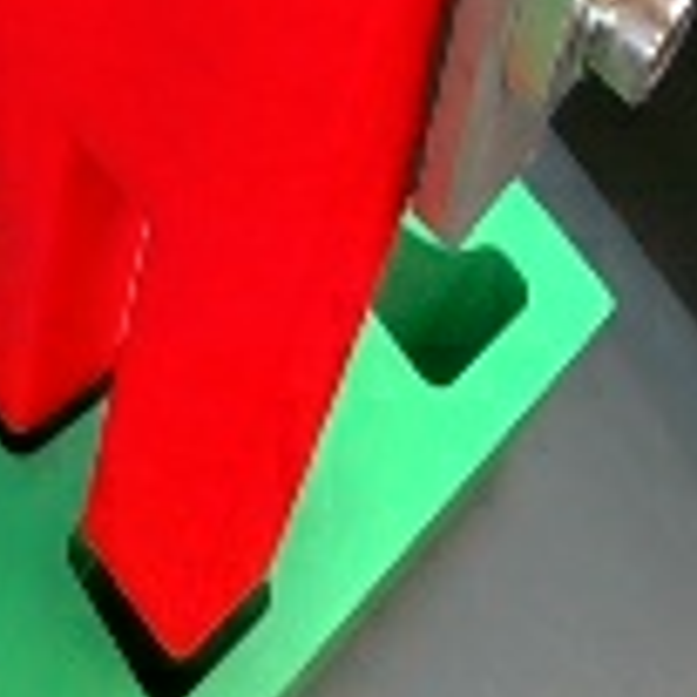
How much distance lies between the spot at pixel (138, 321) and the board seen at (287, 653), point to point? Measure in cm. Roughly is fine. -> 6
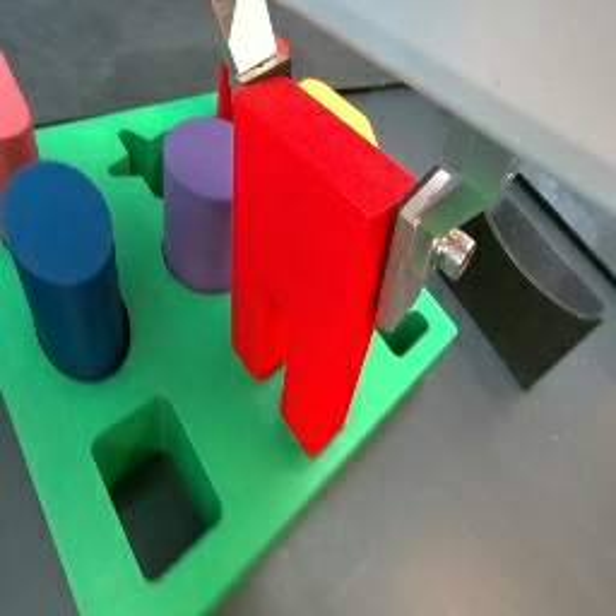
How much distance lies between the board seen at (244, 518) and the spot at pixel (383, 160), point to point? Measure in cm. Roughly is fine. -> 12
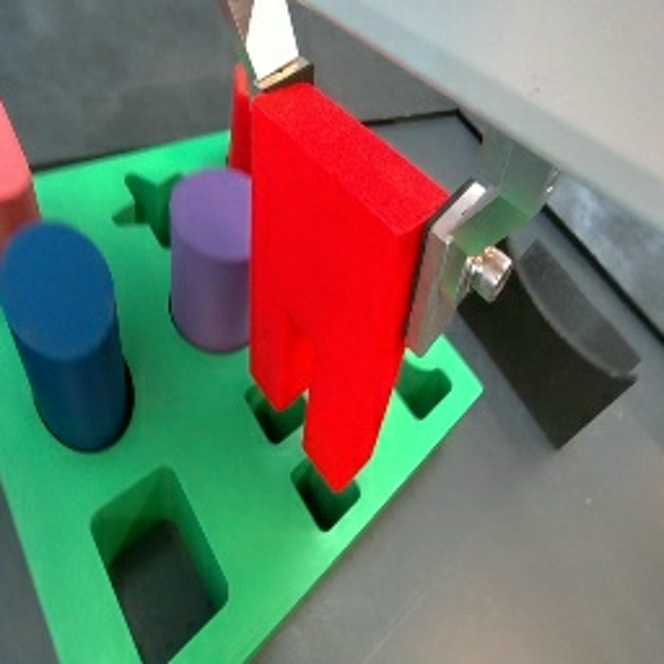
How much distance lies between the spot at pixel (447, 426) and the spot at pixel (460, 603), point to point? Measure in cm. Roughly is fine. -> 8
